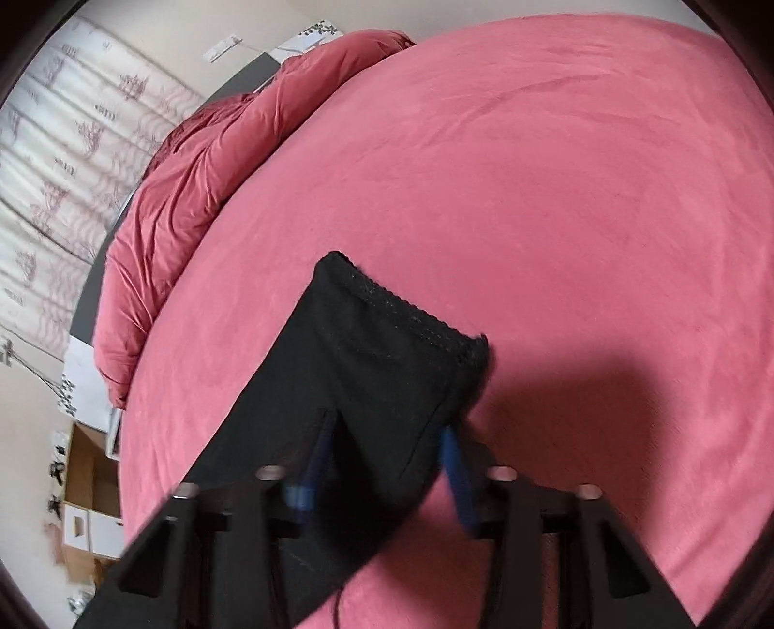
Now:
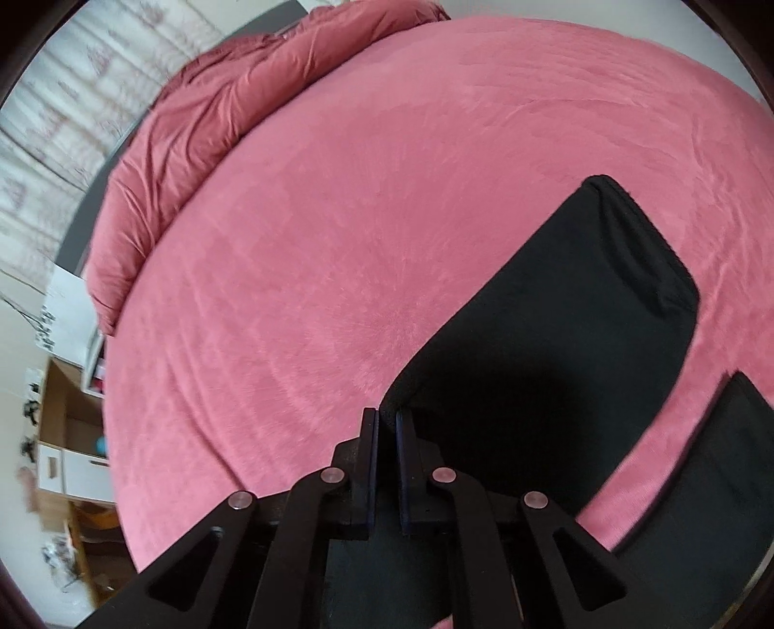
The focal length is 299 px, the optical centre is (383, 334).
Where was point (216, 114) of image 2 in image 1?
[194, 184]
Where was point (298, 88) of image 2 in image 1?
[274, 141]
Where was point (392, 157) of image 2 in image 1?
[356, 205]
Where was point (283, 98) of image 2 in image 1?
[260, 155]
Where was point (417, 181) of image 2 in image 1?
[386, 234]
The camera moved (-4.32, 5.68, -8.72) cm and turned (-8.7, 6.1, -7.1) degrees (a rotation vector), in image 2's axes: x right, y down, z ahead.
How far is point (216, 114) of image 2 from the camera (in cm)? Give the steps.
In image 1: (194, 184)
Lens distortion: too large to triangulate
Estimated depth ≈ 61.6 cm
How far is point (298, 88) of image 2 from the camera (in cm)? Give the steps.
In image 1: (274, 141)
Lens distortion: too large to triangulate
Estimated depth ≈ 64.4 cm
